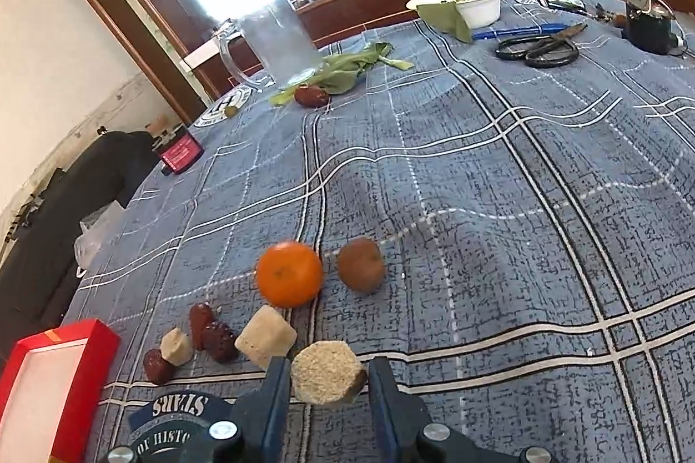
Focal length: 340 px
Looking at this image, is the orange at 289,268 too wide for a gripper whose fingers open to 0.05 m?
No.

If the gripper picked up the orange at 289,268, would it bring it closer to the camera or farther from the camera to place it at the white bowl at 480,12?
Farther.

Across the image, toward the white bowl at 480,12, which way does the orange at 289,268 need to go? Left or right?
Right.

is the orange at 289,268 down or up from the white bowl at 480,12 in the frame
Down.

